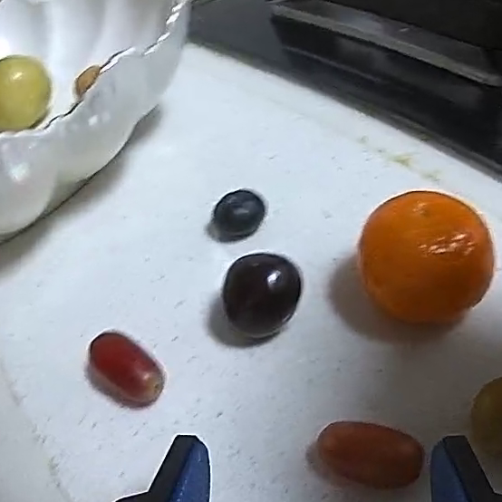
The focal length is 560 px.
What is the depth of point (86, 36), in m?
0.341
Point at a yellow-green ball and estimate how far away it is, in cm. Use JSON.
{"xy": [15, 89], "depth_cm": 27.1}
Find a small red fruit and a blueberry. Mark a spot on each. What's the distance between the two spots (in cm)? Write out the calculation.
Small red fruit: at (131, 375), depth ≈ 17.2 cm
Blueberry: at (236, 216), depth ≈ 21.7 cm
Offset in the image plane ≈ 6.4 cm
Depth offset = 21.7 - 17.2 = 4.5 cm
Distance = √(offset in the image plane² + depth offset²) = √(6.4² + 4.5²) = 7.8 cm
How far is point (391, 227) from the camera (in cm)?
17.0
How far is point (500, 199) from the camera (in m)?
0.221
